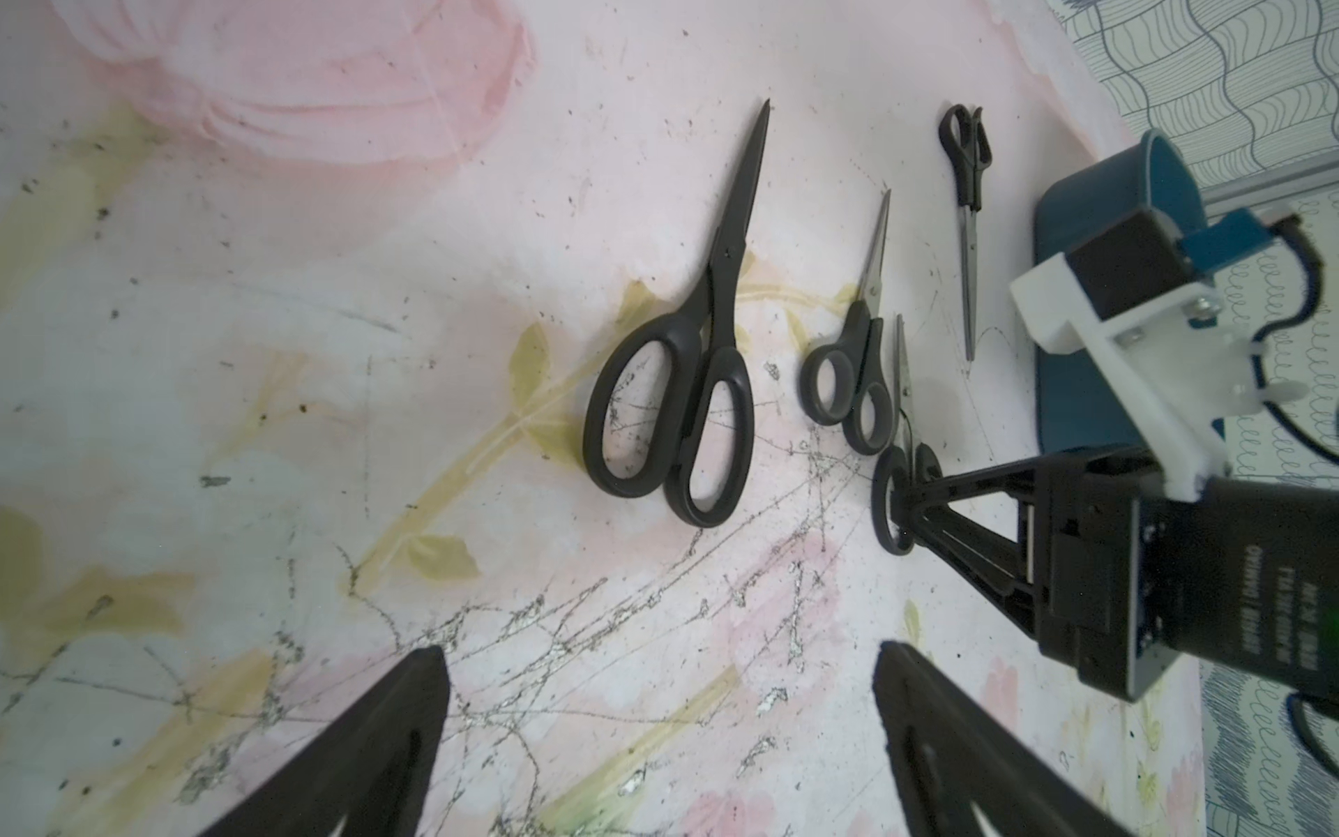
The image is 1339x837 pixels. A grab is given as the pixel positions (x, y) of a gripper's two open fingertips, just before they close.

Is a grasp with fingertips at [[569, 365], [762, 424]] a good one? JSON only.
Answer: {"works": true}

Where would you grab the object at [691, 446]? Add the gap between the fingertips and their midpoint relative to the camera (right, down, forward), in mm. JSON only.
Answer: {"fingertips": [[560, 365], [747, 322]], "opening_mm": 84, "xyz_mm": [2, -23, 175]}

